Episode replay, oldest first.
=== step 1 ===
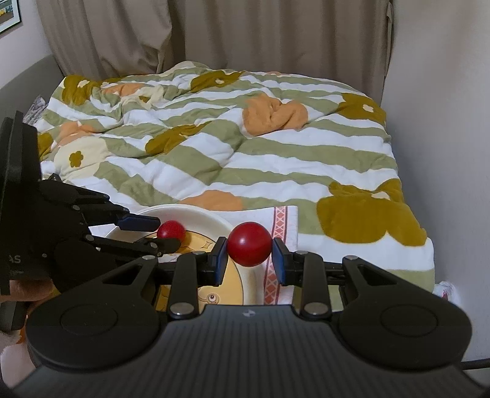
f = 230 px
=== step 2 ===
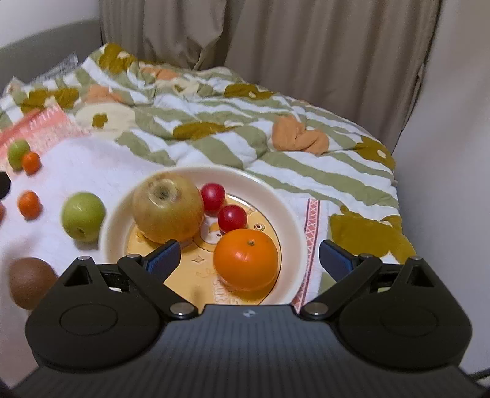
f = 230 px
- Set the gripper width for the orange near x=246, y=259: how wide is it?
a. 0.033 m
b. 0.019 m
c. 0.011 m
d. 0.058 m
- d
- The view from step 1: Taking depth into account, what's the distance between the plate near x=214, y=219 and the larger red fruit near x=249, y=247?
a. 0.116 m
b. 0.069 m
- a
